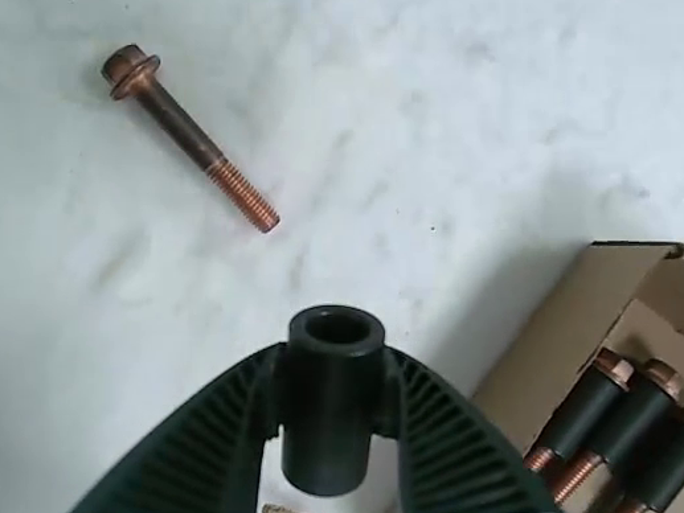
Which is closer to where the photo was taken from, the black sleeve @ (332, 417) or the spot at (216, 50)? black sleeve @ (332, 417)
Which is closer to where the photo was taken from, the spot at (40, 61) or the spot at (359, 505)? spot at (40, 61)
Which is closer to where the photo was taken from, the spot at (160, 410) or the spot at (672, 352)? spot at (160, 410)
So how far away from us is the spot at (401, 331) in this picture, in inches? Round it. 9
Find the distance between the spot at (565, 86) and the camera. I need it in inches. Round it. 9
The black sleeve @ (332, 417) is how far from the spot at (565, 86), in inches? Round it. 7
